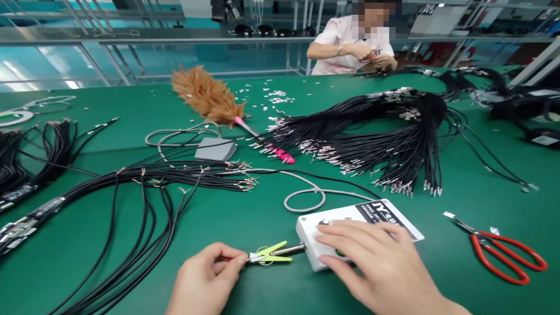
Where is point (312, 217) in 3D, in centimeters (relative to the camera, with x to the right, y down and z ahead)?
(4.9, 11.9, 29.2)

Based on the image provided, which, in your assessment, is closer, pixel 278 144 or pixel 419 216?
pixel 419 216

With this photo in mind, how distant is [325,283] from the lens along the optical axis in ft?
0.866

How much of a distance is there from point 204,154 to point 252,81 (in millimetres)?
686

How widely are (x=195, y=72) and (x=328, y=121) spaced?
1.776 feet

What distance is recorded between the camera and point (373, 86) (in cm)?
97.1

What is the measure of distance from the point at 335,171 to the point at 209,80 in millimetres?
600

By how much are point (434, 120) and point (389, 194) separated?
31.9 centimetres

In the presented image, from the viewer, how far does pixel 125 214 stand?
0.351m

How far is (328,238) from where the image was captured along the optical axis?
0.728 ft

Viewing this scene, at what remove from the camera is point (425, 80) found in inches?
41.06

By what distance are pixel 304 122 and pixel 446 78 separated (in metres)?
1.023

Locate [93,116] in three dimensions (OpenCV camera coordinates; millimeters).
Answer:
(-578, -167, 647)

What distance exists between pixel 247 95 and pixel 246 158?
470mm

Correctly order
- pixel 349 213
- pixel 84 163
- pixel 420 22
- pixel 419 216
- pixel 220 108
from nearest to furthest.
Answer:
pixel 349 213 < pixel 419 216 < pixel 84 163 < pixel 220 108 < pixel 420 22

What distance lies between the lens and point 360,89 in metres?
0.928

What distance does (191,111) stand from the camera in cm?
68.6

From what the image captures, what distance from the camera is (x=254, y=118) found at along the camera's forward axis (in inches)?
25.88

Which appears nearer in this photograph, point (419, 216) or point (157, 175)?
point (419, 216)

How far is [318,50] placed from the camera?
39.51 inches

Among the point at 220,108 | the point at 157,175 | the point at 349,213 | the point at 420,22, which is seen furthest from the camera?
the point at 420,22

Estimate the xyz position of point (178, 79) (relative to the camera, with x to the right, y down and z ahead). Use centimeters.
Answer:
(-37.0, -37.8, 76.8)

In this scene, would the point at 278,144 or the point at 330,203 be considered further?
the point at 278,144
